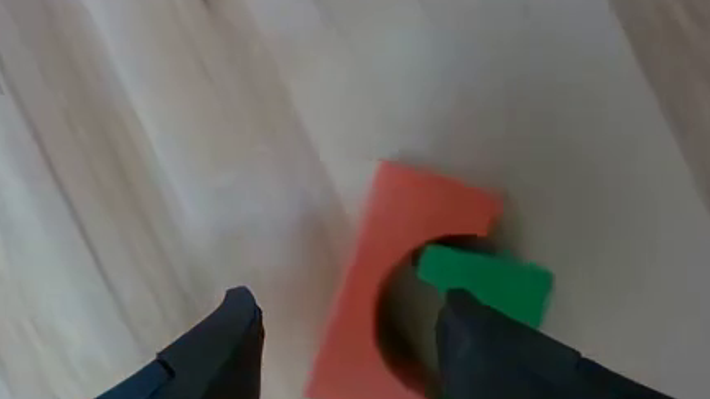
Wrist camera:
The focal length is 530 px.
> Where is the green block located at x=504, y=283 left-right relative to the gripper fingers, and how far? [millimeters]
36 millimetres to the right
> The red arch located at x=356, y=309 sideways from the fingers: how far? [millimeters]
3 millimetres to the right
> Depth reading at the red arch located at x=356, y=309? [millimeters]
Around 125 millimetres
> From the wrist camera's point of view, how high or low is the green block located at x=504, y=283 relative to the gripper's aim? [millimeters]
3 millimetres up
